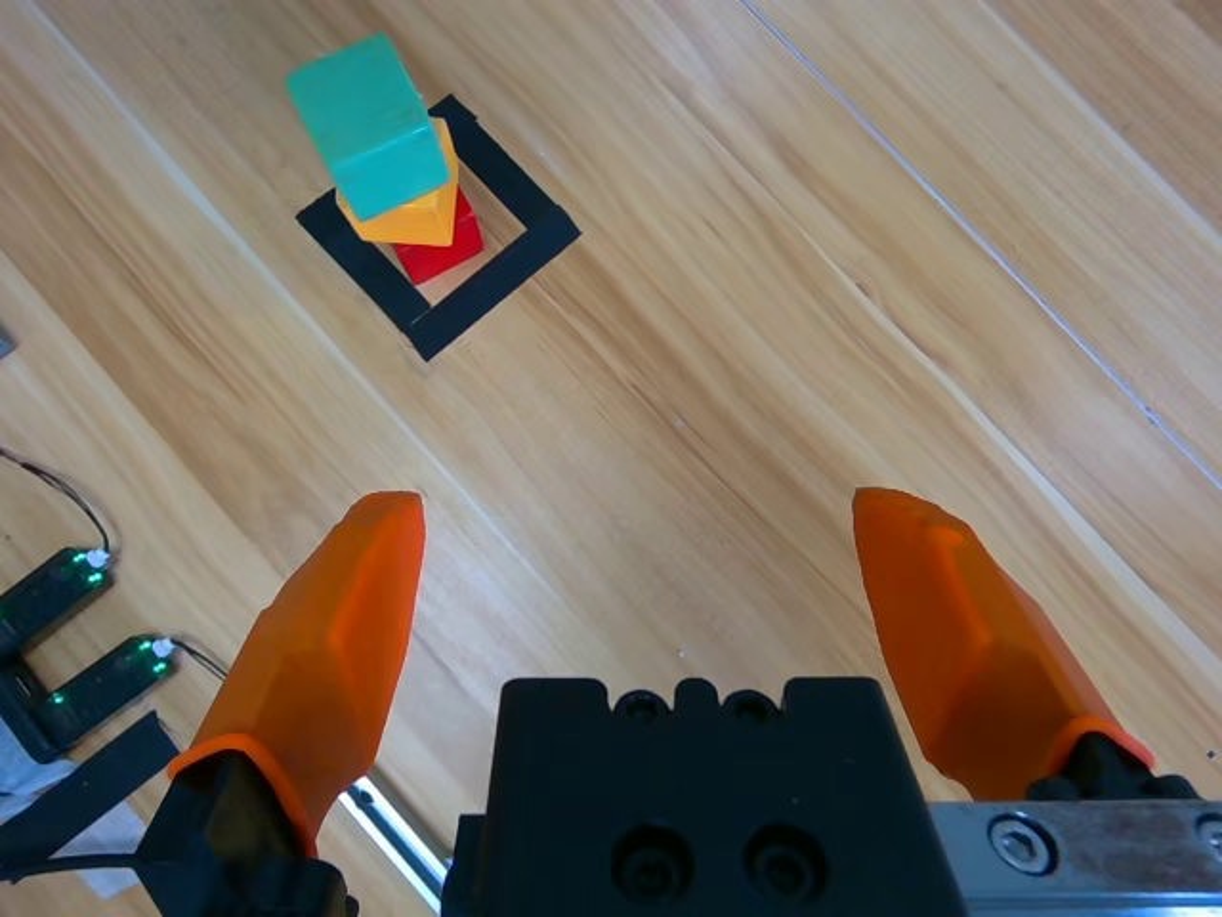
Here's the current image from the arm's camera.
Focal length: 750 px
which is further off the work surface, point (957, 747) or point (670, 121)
point (957, 747)
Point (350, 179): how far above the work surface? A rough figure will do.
11 centimeters
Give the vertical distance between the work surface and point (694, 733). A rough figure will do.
28 centimeters
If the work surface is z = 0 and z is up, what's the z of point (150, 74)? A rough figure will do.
0 centimeters
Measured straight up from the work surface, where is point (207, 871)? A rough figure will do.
28 centimeters
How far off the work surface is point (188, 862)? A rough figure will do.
28 centimeters
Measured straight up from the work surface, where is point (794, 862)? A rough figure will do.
29 centimeters
